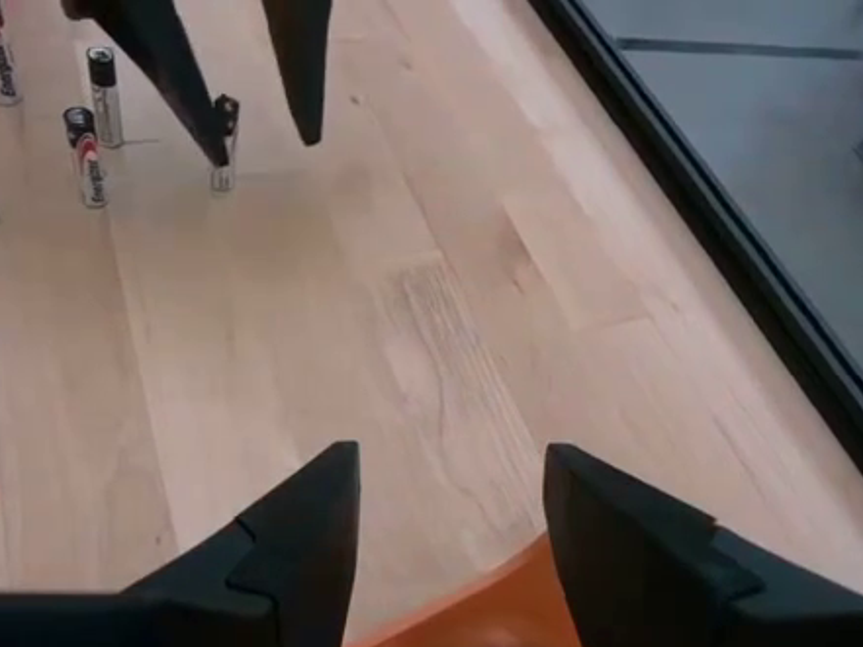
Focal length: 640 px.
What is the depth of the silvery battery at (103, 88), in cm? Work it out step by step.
Real size ≈ 4.0 cm
Opposite edges: (99, 48), (111, 147)
Size in the image = √((111 - 99)² + (147 - 48)²) = 100 px
Distance = focal length · real size / size in the image = 640 · 4.0 / 100 = 25.6 cm
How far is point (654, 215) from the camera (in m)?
0.34
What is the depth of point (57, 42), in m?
0.29
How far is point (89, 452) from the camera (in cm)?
19.9
